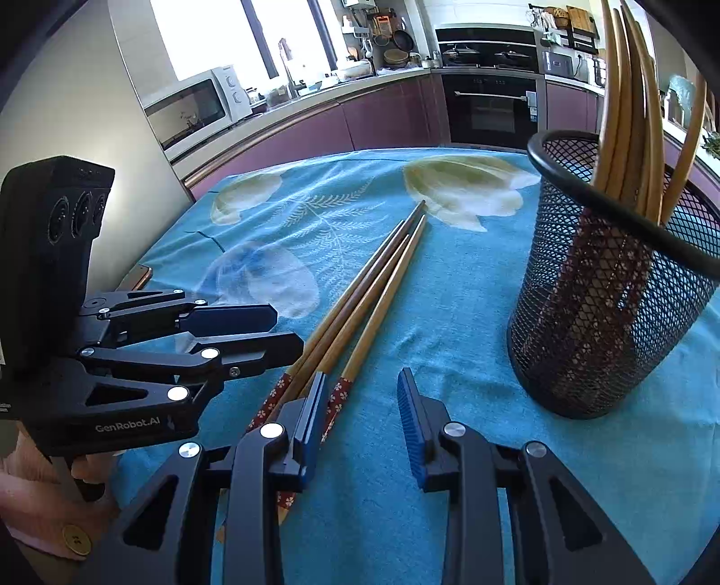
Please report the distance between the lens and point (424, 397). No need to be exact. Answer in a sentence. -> Point (424, 397) has a depth from the camera of 100 mm.
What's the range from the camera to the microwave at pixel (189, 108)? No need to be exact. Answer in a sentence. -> The estimated depth of the microwave at pixel (189, 108) from the camera is 562 mm.
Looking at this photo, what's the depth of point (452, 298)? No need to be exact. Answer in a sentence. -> The scene depth at point (452, 298) is 155 mm.
